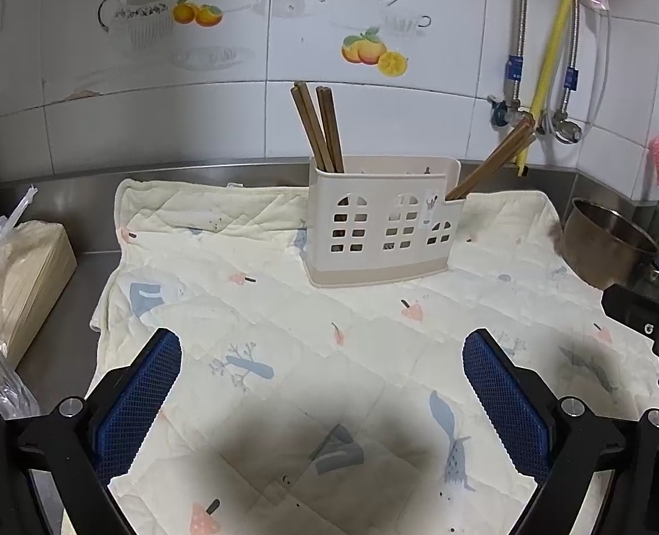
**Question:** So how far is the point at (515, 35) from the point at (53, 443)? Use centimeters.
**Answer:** Estimated: 67.8 cm.

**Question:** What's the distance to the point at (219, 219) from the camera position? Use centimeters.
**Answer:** I'd estimate 44.7 cm.

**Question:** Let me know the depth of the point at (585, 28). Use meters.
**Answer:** Maybe 0.433 m.

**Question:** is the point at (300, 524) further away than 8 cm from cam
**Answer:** Yes

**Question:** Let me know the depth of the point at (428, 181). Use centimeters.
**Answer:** It's 37.1 cm away.

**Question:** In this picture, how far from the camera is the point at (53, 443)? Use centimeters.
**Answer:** 5.2 cm from the camera.

